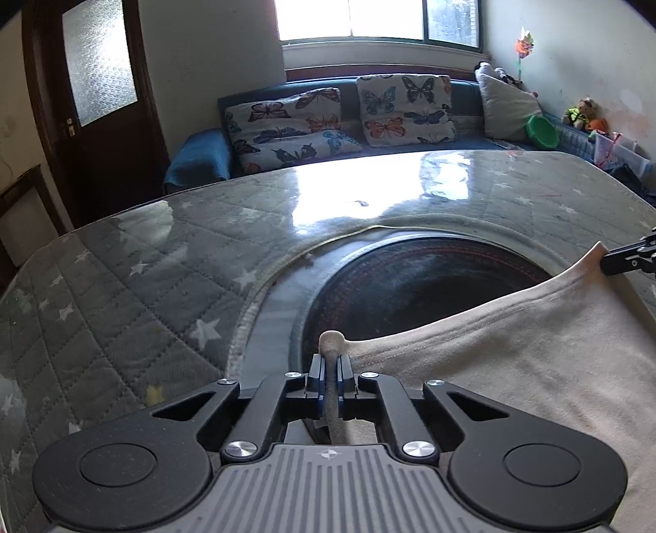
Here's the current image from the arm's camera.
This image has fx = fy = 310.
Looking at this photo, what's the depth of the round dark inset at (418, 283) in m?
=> 0.23
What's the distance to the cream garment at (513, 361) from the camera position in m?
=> 0.16
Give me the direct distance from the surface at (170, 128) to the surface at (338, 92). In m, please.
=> 0.97
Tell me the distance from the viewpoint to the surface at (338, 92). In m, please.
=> 1.40
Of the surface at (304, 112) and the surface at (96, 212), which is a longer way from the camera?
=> surface at (96, 212)
